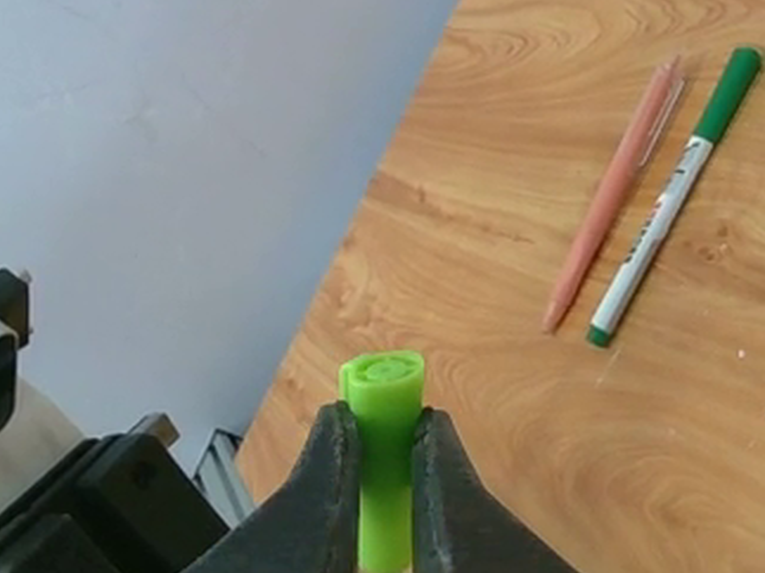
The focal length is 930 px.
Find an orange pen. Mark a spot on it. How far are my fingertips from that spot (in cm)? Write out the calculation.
Where the fingertips would meet: at (358, 428), depth ≈ 14.9 cm
Orange pen: at (650, 117), depth ≈ 42.8 cm
Forward = object depth − fingertip depth = 42.8 − 14.9 = 27.9 cm
Right of the fingertips ≈ 12.3 cm
Down from the fingertips ≈ -10.8 cm
Distance = √(forward² + right² + down²) = √(27.9² + 12.3² + (-10.8)²) = 32.3 cm
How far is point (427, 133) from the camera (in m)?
0.682
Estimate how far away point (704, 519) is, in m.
0.320
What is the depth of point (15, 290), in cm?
22.6
